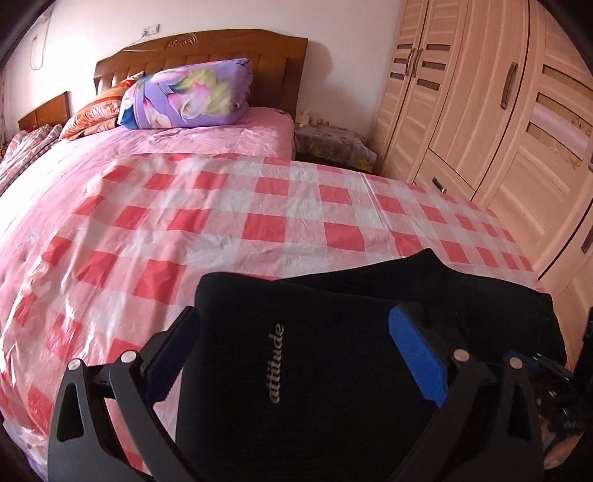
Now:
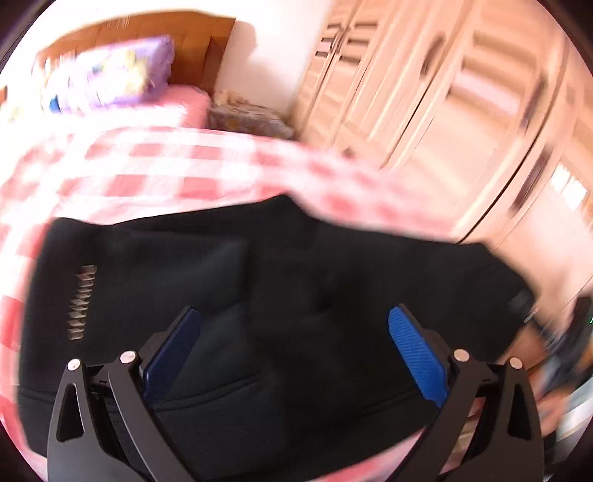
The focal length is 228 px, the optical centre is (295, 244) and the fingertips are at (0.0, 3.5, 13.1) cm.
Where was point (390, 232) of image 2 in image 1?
[499, 283]
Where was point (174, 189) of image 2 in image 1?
[319, 237]
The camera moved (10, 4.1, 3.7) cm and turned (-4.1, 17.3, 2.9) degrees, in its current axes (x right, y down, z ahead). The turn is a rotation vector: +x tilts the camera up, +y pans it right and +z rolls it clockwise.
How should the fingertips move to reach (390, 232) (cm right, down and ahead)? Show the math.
In image 1: (499, 283)
Lens distortion: too large to triangulate
Depth by eye: about 29.4 cm
Right of the camera: about 13.0 cm
Down from the camera: about -1.6 cm
From the fingertips = (right, down, depth) - fingertips = (13.0, -1.6, 29.4) - (0.0, 3.5, 13.1) = (13.0, -5.1, 16.3) cm
If I closed now, would that point be between the fingertips? no
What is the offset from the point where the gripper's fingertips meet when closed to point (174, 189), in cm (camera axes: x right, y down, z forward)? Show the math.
In image 1: (319, 237)
Lens distortion: too large to triangulate
Depth by eye: about 26.7 cm
Right of the camera: about -16.1 cm
Down from the camera: about -7.3 cm
From the fingertips = (right, down, depth) - fingertips = (-16.1, -7.3, 26.7) - (0.0, 3.5, 13.1) = (-16.1, -10.8, 13.6) cm
If I closed now, would that point be between the fingertips? no
